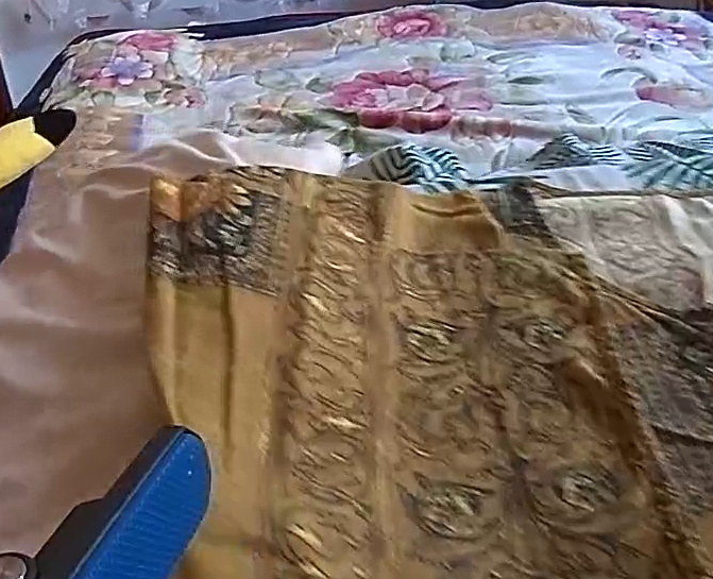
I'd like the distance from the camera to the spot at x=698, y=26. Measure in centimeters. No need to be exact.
126
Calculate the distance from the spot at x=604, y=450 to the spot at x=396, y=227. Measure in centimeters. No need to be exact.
13
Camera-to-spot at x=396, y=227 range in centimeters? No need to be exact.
28
